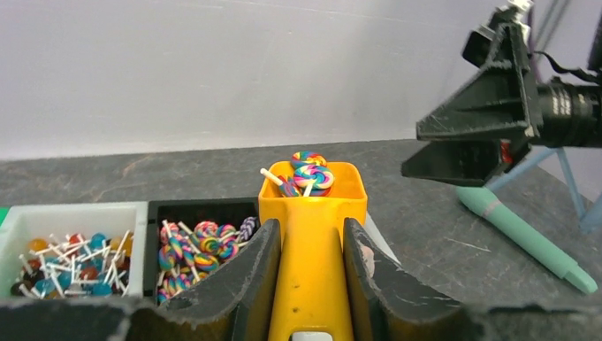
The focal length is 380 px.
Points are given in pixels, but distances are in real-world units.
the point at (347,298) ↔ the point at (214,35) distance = 565 millimetres
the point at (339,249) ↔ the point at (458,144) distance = 285 millimetres
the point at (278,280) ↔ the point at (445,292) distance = 411 millimetres
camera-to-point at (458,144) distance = 372 millimetres
